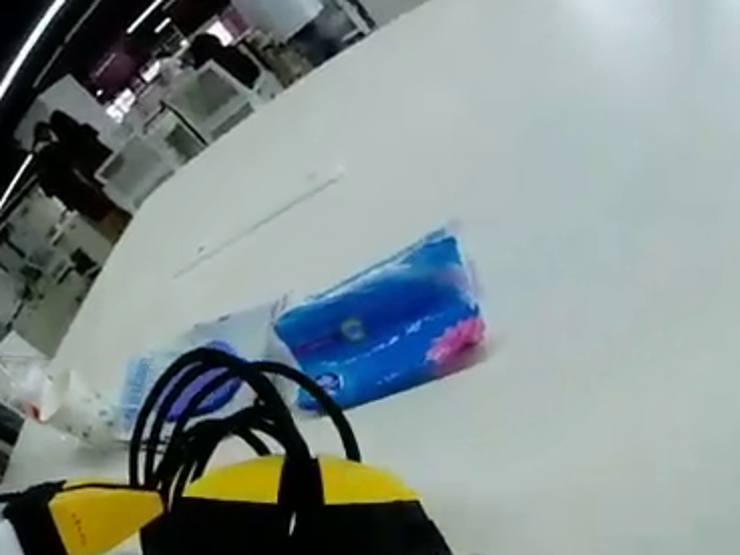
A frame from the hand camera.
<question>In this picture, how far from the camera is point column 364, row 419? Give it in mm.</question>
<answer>243 mm</answer>
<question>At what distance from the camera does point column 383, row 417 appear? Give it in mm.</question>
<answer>238 mm</answer>
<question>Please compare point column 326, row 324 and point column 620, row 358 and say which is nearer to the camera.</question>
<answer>Point column 620, row 358</answer>
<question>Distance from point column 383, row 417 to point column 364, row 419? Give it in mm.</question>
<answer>12 mm</answer>
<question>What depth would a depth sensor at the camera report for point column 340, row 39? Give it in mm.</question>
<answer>2480 mm</answer>
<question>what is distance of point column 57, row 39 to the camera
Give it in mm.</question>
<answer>3546 mm</answer>
